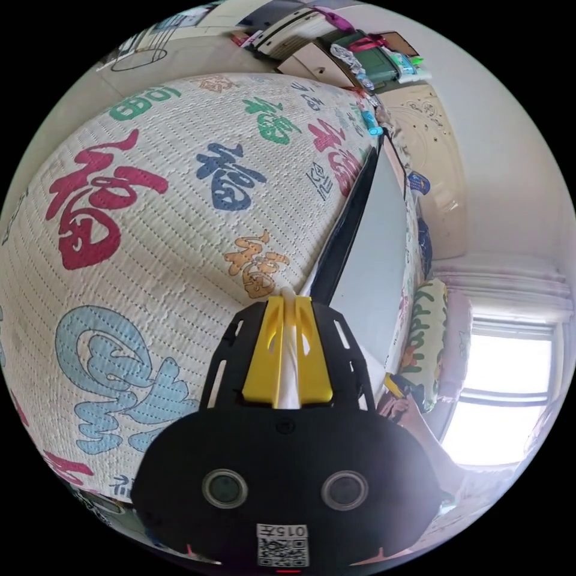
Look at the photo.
Input: 60 centimetres: is point (312, 171) farther than that from the camera?
(A) No
(B) Yes
Output: (A)
Input: Figure out whether point (199, 240) or point (416, 303) is nearer the camera.
(A) point (199, 240)
(B) point (416, 303)
Output: (A)
Input: Determine whether point (437, 359) is positioned farther from the camera than point (359, 253).
(A) Yes
(B) No
Output: (A)
Input: Estimate, in the real 3D scene, the distance from point (168, 173) to point (359, 253).
(A) 41.8 centimetres
(B) 23.6 centimetres
Output: (A)
Input: Is point (425, 352) less than 200 centimetres away from where the picture was taken?
(A) No
(B) Yes
Output: (B)
Input: the depth at point (168, 173)?
(A) 12.4 centimetres
(B) 32.5 centimetres
(C) 20.0 centimetres
Output: (A)
Input: how far apart point (199, 240) and point (425, 352)
(A) 320.3 centimetres
(B) 162.4 centimetres
(C) 631.9 centimetres
(D) 1246.7 centimetres
Output: (B)
